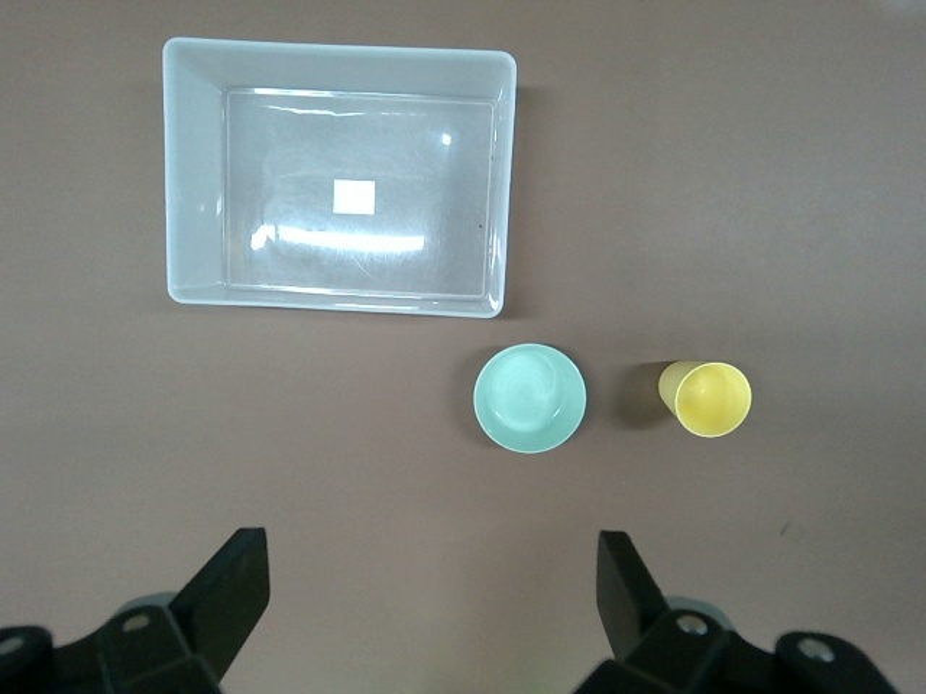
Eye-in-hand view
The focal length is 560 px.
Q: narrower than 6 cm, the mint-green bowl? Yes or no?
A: no
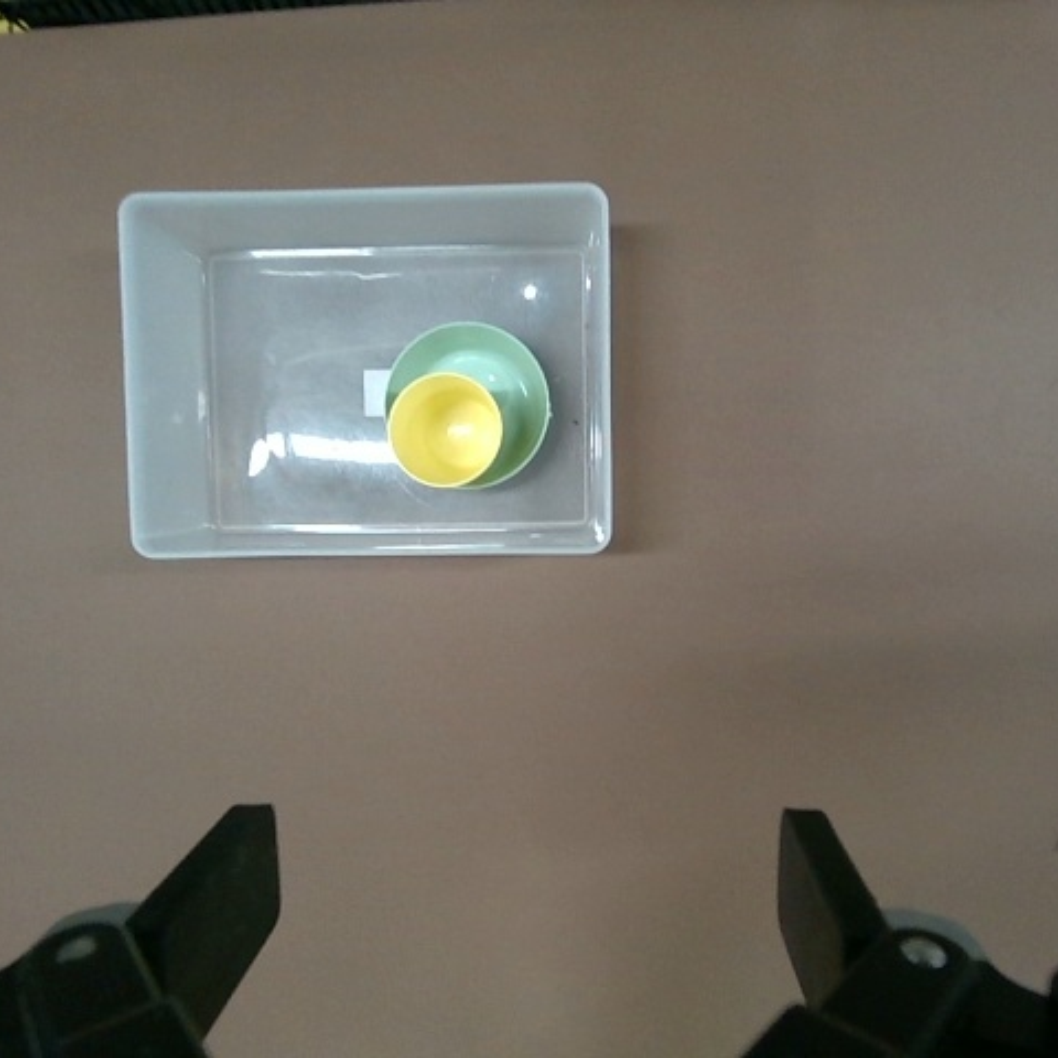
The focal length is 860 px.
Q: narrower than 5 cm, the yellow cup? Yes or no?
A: no
